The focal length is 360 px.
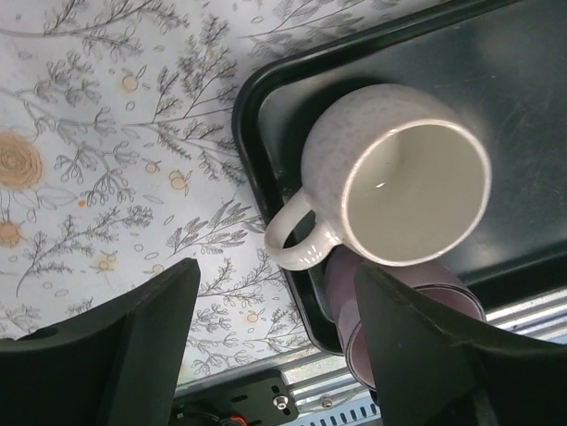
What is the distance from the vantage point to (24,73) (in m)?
0.21

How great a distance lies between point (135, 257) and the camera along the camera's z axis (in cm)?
27.1

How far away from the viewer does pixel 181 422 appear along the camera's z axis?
31.5 cm

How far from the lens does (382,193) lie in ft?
0.79

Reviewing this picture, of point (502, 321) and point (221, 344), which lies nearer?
point (221, 344)

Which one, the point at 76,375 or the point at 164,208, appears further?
the point at 164,208

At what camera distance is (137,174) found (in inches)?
9.63

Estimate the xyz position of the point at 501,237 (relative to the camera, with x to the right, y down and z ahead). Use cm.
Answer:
(18.3, 2.1, 29.8)

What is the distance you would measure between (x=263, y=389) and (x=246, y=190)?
0.20 metres

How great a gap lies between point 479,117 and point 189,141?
20.2cm

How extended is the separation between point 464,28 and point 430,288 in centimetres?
16.4

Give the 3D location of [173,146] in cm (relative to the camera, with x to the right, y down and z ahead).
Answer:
(-7.3, -4.4, 23.9)

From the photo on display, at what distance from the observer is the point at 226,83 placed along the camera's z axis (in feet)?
0.74

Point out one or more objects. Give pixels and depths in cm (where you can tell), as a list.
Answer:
- handle (296, 238)
- lilac cup (430, 281): 20.2 cm
- black tray (291, 94): 23.1 cm

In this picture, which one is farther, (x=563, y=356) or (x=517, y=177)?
(x=517, y=177)

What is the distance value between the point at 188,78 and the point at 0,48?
105 mm

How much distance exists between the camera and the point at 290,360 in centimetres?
33.2

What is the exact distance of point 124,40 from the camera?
0.692 ft
